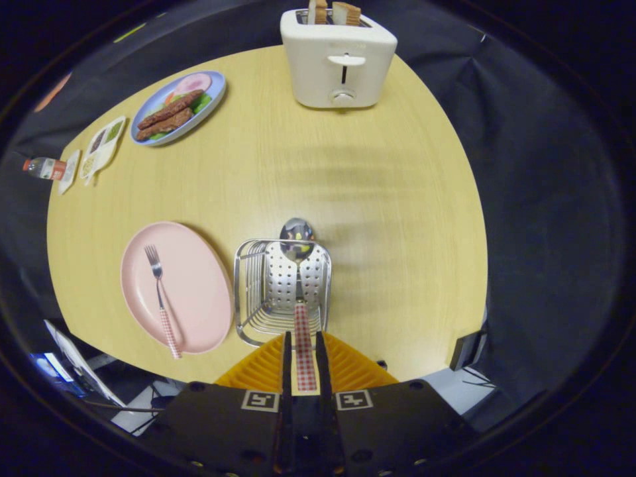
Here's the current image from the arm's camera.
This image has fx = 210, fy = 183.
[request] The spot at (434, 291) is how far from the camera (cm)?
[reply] 25.0 centimeters
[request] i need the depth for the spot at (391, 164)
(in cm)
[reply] 25.7 centimeters
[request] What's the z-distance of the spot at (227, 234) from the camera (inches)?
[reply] 9.9 inches
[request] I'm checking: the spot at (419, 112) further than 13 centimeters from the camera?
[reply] yes
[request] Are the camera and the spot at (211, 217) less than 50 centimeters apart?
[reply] yes
